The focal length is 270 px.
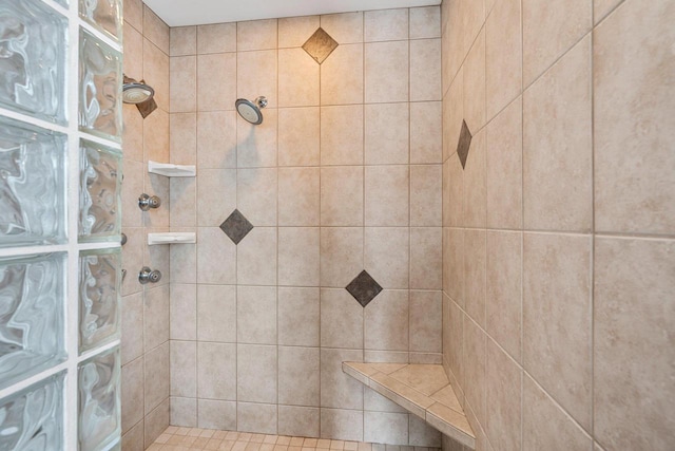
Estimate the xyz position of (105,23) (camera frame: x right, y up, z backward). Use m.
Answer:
(-0.39, 0.34, -0.46)

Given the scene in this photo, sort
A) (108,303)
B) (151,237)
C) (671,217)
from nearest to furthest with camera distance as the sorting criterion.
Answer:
(671,217), (108,303), (151,237)

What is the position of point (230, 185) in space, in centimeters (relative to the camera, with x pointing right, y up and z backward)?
(-58, 22, -148)

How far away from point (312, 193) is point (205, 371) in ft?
3.66

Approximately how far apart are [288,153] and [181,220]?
691 millimetres

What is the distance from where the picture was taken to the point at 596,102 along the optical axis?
1.24 feet

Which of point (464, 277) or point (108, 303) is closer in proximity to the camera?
point (108, 303)

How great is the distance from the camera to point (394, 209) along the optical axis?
1.38m

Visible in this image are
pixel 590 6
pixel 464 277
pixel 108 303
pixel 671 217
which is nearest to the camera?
pixel 671 217

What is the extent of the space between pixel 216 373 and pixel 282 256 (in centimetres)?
73

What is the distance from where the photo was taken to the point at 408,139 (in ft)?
4.49

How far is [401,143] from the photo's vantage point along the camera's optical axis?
1.37m

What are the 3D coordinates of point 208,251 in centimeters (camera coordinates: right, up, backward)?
(-70, -14, -149)

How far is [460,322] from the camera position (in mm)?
1038

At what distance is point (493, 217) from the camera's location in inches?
28.8

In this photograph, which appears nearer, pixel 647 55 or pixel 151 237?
pixel 647 55

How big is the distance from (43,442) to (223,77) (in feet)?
5.18

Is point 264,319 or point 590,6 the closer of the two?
point 590,6

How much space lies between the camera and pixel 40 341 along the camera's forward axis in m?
0.36

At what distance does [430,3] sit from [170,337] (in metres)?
2.19

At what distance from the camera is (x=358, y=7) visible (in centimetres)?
137

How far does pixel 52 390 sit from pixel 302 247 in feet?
3.53

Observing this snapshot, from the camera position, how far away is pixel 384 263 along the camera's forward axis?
138cm
